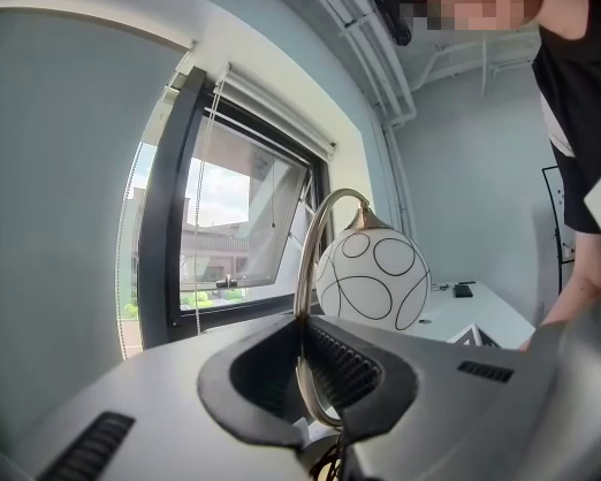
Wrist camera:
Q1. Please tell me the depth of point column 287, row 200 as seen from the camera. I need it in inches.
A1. 36.7 in

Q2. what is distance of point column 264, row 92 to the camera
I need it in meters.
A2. 0.547 m

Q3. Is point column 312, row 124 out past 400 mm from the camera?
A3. Yes

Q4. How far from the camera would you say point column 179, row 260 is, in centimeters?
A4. 40.6 cm

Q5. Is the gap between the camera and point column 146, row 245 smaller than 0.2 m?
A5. No

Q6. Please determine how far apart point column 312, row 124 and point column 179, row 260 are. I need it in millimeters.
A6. 825 mm

